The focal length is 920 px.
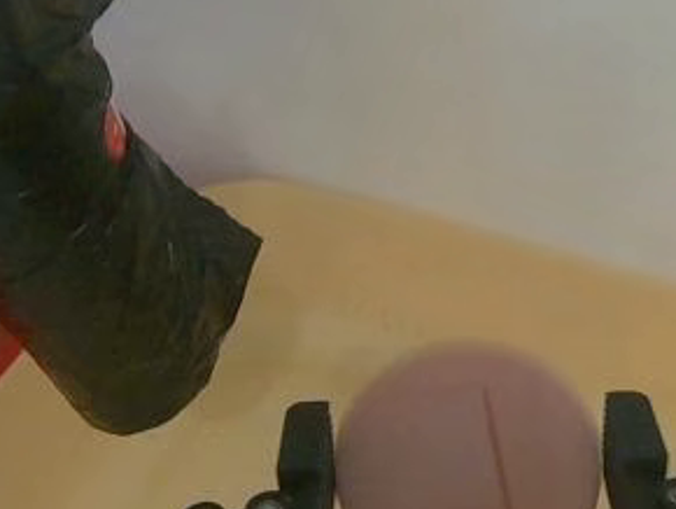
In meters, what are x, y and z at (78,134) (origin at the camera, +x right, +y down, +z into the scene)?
(-0.042, -0.020, 0.156)

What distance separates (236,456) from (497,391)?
22.4cm

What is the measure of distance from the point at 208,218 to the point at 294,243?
18.3 cm

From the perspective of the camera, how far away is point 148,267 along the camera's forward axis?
182mm

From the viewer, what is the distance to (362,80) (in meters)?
0.331

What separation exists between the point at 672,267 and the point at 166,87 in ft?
0.689

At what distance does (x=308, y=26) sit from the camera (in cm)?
32.6

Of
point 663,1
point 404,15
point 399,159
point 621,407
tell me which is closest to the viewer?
point 621,407

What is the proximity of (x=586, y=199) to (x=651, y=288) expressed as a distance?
1.67 inches

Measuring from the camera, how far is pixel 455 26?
297mm

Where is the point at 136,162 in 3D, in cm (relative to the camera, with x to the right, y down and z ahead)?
(-3.7, -1.7, 17.6)

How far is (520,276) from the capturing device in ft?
1.156

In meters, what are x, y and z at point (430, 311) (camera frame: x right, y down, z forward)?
(0.039, 0.024, 0.385)

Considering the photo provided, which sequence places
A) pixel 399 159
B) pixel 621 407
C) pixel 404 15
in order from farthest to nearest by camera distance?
pixel 399 159 > pixel 404 15 > pixel 621 407

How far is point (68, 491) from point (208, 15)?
18.4 centimetres

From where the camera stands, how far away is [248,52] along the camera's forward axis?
1.135 ft

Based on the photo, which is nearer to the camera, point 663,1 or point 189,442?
point 663,1

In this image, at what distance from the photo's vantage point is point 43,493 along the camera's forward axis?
0.338 meters

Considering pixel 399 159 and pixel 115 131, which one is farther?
pixel 399 159

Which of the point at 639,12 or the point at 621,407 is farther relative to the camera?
the point at 639,12

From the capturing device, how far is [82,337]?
0.185m

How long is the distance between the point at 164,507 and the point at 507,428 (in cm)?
22.7

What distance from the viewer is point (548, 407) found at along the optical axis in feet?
0.553
